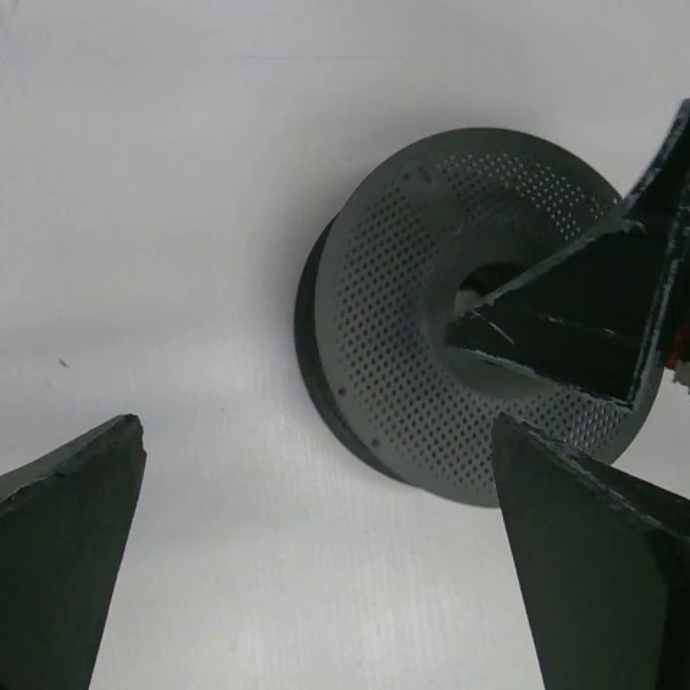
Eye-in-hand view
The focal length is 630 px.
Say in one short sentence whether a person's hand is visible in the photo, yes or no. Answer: No, there is no hand in view.
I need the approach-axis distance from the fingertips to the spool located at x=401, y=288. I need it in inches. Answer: 5.7 inches
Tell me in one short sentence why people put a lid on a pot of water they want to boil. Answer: A lid traps heat so the water boils faster.
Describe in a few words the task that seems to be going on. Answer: Picking up a spool
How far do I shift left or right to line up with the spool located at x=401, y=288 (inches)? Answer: Right: 1.5 inches
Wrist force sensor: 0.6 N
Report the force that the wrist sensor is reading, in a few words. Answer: 0.6 N
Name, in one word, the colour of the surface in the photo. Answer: White
